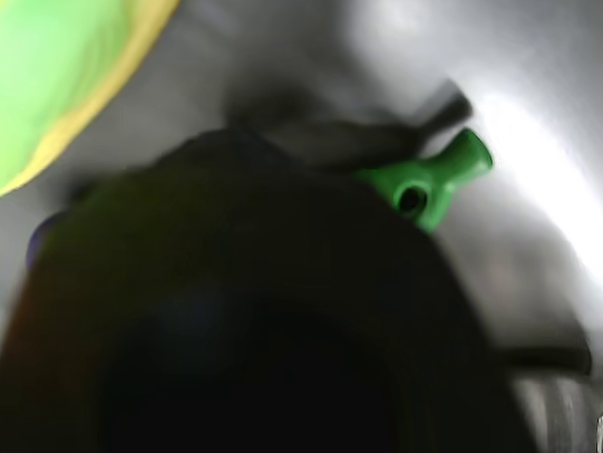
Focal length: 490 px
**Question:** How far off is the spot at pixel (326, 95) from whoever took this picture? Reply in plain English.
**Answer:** Roughly 119mm from the viewpoint.

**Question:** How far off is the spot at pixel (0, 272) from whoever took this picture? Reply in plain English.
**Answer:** Roughly 196mm from the viewpoint.

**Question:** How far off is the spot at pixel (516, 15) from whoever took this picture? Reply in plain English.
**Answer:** Roughly 96mm from the viewpoint.

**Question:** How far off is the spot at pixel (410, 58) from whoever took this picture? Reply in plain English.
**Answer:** Roughly 109mm from the viewpoint.

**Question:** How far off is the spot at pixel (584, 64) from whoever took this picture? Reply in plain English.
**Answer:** Roughly 102mm from the viewpoint.

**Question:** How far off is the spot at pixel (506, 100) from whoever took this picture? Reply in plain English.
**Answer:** Roughly 114mm from the viewpoint.

